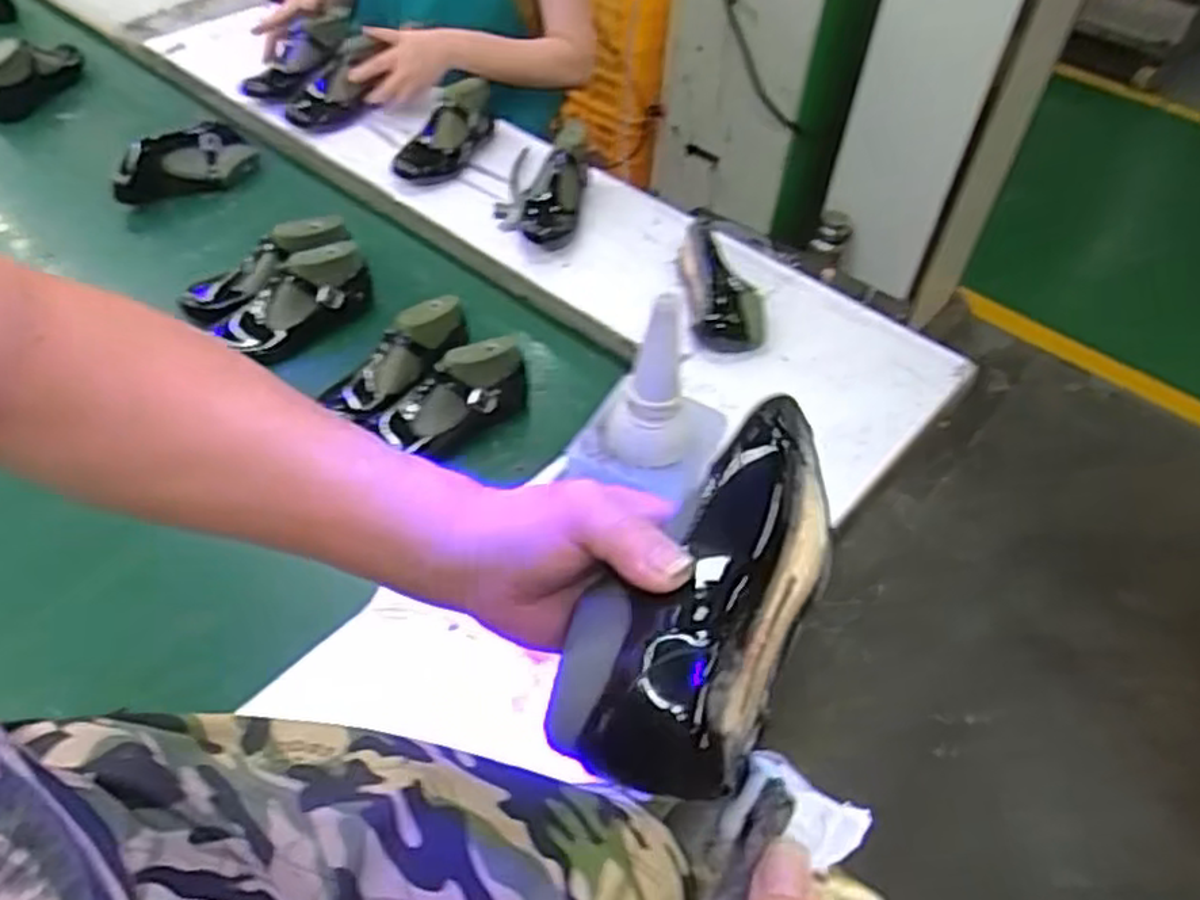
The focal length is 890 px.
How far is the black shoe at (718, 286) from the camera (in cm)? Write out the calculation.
Opposite edges: (702, 217), (736, 353)
Actual size across the line of sight ≈ 16.4 cm
Apparent size = √((736 - 702)² + (353 - 217)²) = 140 px
Distance = focal length · actual size / apparent size = 890 · 16.4 / 140 = 104.3 cm
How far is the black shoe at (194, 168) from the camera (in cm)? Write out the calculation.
Opposite edges: (113, 179), (259, 152)
Actual size across the line of sight ≈ 20.5 cm
Apparent size = √((259 - 113)² + (179 - 152)²) = 148 px
Distance = focal length · actual size / apparent size = 890 · 20.5 / 148 = 123.3 cm
